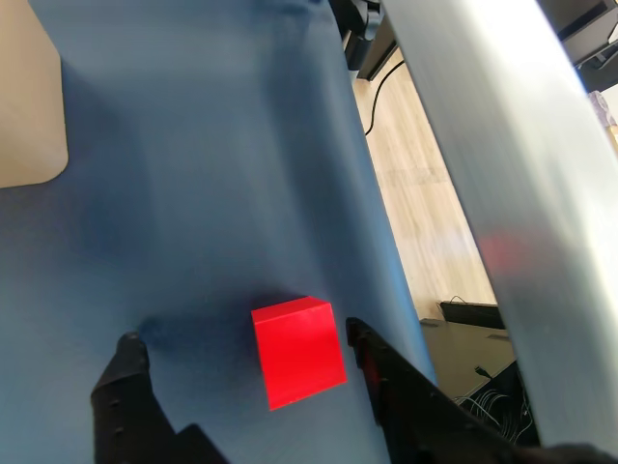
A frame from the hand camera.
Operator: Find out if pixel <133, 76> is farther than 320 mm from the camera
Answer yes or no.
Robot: No
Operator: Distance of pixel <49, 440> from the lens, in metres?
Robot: 0.101 m
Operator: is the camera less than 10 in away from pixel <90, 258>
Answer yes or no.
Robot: Yes
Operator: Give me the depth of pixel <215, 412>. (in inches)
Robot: 4.8 in
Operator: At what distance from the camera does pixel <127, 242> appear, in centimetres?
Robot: 12.0 cm
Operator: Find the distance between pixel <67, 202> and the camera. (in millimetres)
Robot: 114 mm
